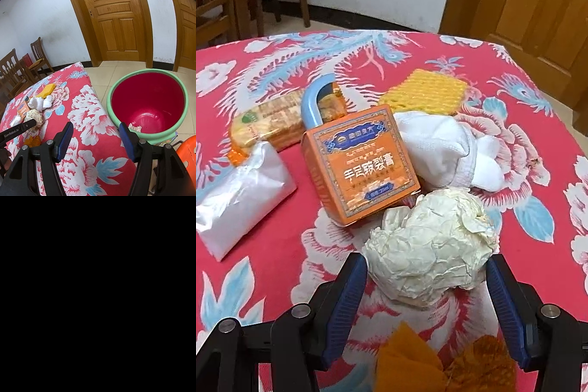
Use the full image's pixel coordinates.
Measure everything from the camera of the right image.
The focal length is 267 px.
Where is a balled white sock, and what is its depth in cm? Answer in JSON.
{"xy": [456, 149], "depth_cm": 13.0}
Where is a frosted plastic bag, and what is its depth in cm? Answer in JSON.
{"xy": [240, 196], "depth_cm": 12.0}
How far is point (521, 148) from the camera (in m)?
0.227
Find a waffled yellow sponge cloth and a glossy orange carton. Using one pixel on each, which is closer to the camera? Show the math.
Waffled yellow sponge cloth: pixel (424, 93), depth ≈ 21.9 cm
Glossy orange carton: pixel (362, 164), depth ≈ 12.1 cm
Compare the depths: 12.1 < 21.9
Answer: glossy orange carton
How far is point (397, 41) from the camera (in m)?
0.306
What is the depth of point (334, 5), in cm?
135.6
